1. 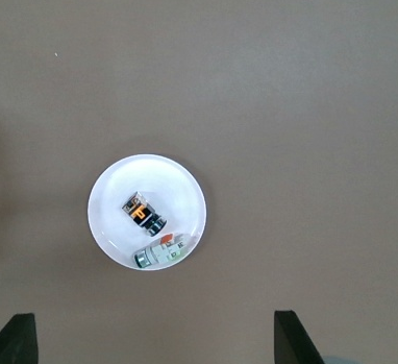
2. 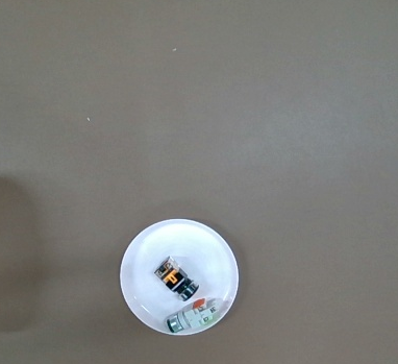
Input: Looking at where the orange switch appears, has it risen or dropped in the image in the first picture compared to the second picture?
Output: risen
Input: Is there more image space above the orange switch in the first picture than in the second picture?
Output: no
